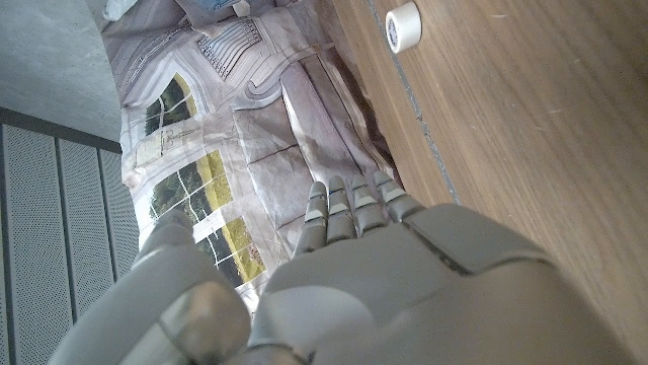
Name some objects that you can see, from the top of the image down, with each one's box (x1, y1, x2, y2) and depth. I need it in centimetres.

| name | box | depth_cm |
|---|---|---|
| printed fabric sheet | [102, 0, 394, 312] | 66.5 |
| white tape roll | [385, 2, 421, 54] | 24.7 |
| perforated metal panel | [59, 140, 113, 317] | 111.4 |
| perforated metal panel | [100, 150, 139, 279] | 129.2 |

